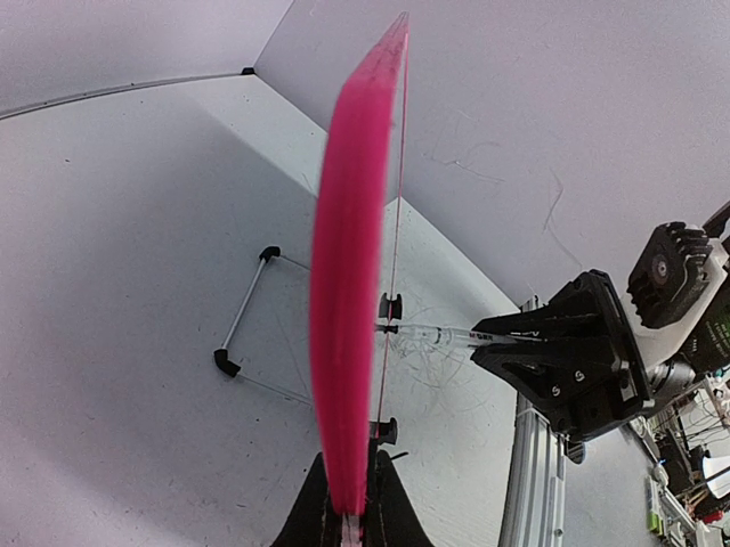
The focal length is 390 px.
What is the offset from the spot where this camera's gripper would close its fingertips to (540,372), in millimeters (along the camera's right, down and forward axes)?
(114, 13, 122)

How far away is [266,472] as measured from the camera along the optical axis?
0.256m

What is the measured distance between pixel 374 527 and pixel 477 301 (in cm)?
59.3

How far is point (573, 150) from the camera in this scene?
58.3cm

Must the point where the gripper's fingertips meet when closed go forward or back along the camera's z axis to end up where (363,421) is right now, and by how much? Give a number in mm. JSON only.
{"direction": "back", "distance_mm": 43}

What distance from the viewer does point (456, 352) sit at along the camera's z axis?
0.496 meters

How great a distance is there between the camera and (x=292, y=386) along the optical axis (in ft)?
1.049

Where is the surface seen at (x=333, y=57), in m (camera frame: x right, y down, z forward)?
(-0.042, -0.403, 0.676)

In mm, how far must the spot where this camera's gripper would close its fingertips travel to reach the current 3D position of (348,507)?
32

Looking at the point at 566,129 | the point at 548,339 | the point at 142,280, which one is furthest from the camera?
the point at 566,129

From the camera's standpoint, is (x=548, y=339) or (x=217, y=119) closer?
(x=548, y=339)

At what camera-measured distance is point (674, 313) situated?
0.498ft

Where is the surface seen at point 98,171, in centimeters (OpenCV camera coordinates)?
(-26.2, -9.7, 32.9)

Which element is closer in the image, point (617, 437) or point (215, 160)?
point (215, 160)

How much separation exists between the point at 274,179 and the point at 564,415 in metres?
0.432

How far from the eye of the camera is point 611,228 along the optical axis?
0.606 m

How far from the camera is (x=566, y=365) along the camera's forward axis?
0.190 metres

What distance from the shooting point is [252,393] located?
293 millimetres

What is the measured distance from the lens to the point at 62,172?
0.976 feet

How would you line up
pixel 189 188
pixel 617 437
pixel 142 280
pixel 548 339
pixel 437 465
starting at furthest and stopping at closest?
pixel 617 437, pixel 189 188, pixel 437 465, pixel 142 280, pixel 548 339

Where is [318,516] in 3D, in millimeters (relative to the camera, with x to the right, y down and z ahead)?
(-7, 48, 64)

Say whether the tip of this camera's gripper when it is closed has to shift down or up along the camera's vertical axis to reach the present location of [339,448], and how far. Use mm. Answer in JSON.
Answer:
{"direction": "up", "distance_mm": 25}

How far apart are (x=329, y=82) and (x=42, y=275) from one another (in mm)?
625

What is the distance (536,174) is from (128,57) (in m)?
0.684

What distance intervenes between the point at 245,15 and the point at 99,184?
0.454 m

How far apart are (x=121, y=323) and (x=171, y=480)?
12.4 cm

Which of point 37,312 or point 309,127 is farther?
point 309,127
